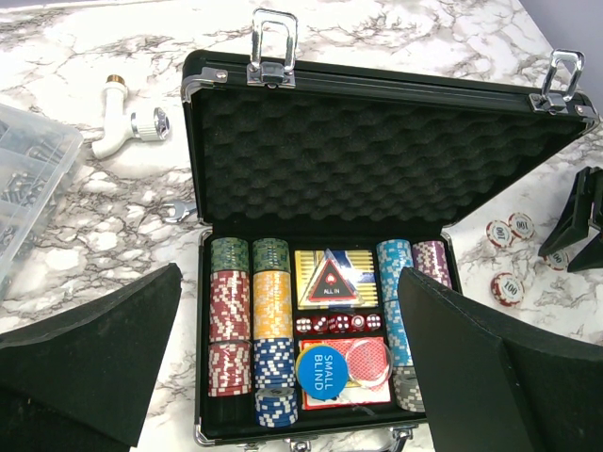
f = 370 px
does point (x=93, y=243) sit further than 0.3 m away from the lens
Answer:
yes
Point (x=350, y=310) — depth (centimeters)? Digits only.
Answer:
40.2
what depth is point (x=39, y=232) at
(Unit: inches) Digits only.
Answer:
15.0
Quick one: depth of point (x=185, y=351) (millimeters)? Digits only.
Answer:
378
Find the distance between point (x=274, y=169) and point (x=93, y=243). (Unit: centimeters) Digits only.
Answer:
22.7
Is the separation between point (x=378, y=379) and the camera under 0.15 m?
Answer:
no
